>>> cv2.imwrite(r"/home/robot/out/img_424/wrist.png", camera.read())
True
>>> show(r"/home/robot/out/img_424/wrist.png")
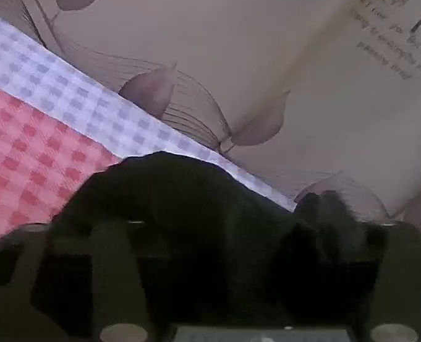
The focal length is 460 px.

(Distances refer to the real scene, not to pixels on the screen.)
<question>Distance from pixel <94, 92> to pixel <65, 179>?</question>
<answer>about 154 millimetres</answer>
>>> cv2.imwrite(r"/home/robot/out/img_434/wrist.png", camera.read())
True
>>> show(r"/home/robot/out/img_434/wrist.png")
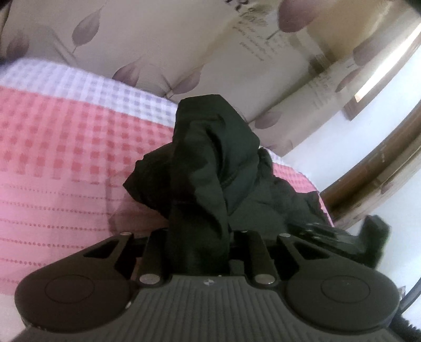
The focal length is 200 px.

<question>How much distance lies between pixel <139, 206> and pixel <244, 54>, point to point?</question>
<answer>about 336 millimetres</answer>
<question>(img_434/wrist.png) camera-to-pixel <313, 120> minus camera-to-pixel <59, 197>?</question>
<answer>about 380 millimetres</answer>
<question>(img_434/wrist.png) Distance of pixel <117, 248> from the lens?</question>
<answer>about 77 millimetres</answer>
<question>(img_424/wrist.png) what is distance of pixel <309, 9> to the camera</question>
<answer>about 451 millimetres</answer>
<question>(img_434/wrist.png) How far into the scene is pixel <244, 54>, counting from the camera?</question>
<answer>about 331 millimetres</answer>
